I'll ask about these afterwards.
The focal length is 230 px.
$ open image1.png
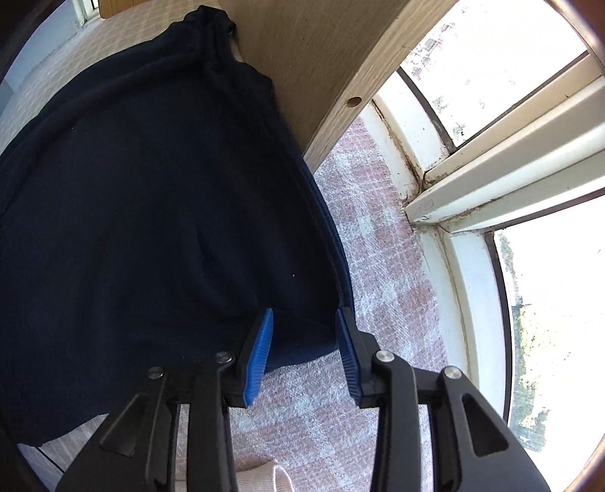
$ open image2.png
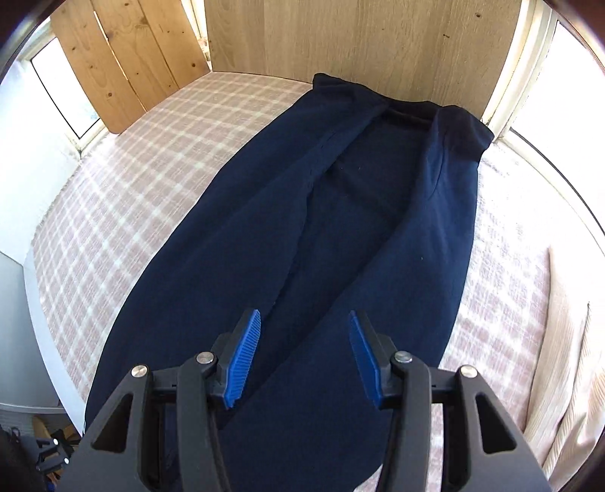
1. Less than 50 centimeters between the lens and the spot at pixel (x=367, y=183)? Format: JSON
{"estimate": true}
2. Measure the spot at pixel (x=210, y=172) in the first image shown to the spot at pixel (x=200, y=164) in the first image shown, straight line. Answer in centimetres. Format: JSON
{"estimate_cm": 1.2}
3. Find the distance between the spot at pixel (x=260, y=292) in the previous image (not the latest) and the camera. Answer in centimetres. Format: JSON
{"estimate_cm": 15.1}
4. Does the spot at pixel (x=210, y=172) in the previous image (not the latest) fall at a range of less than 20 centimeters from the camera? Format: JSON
{"estimate": true}
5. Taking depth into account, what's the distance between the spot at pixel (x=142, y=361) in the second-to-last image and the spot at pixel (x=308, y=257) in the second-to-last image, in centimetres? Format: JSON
{"estimate_cm": 14.2}
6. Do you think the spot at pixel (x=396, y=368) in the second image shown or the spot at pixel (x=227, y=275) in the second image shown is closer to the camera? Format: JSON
{"estimate": "spot at pixel (x=396, y=368) in the second image shown"}
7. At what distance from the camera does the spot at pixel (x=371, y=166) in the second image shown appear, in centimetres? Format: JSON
{"estimate_cm": 26.2}
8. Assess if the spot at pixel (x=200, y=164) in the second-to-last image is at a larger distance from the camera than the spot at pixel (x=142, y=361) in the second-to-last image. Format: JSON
{"estimate": true}
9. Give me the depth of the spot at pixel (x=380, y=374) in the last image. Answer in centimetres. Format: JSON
{"estimate_cm": 6.2}
